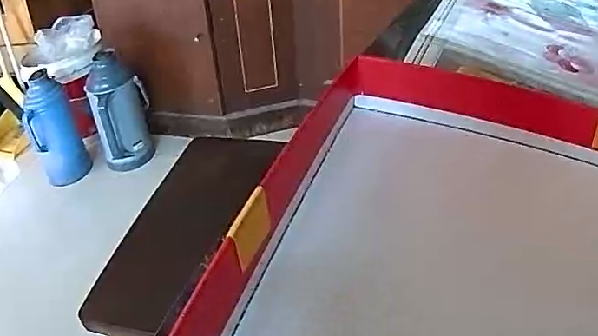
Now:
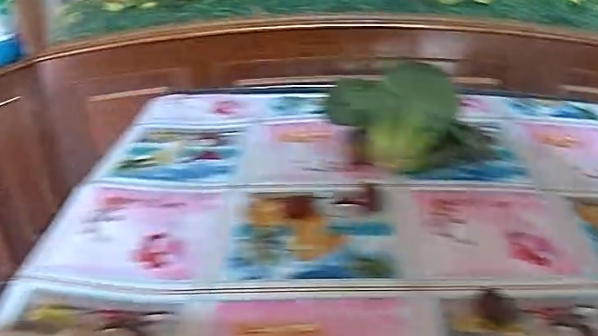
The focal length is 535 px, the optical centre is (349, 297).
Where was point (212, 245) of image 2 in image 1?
out of view
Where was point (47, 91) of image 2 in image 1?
out of view
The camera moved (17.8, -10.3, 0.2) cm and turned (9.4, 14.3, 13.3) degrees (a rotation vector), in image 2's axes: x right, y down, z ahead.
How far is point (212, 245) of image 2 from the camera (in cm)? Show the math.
Same point in image 1: out of view, so can't triangulate
Depth by eye ≈ 40.2 cm
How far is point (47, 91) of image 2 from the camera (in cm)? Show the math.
Same point in image 1: out of view, so can't triangulate
Depth by eye ≈ 120.8 cm
